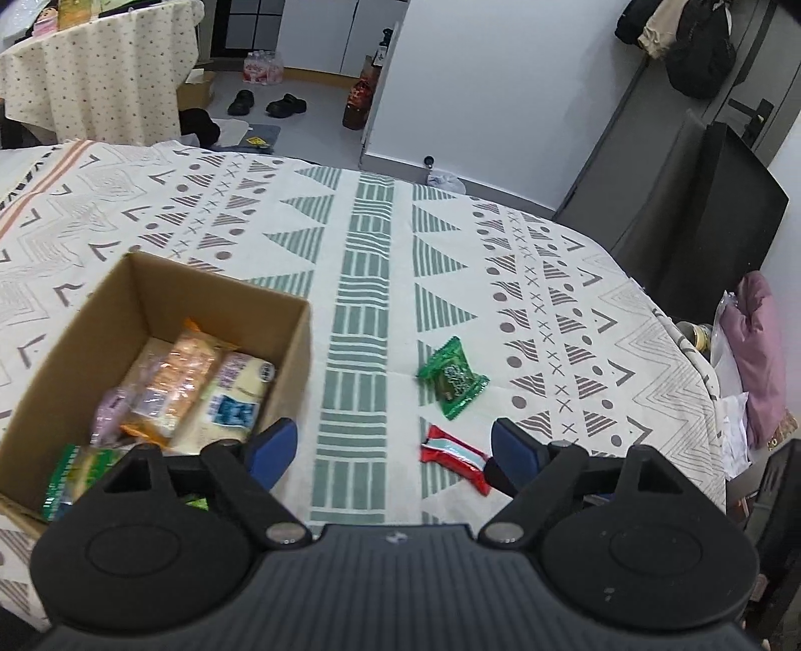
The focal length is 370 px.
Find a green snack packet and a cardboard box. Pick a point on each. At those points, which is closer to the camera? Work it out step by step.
Green snack packet: at (457, 385), depth ≈ 31.8 cm
Cardboard box: at (145, 297), depth ≈ 24.8 cm
Compare the depths: 24.8 < 31.8
Answer: cardboard box
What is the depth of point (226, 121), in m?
1.475
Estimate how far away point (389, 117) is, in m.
1.293
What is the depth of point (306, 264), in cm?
40.4
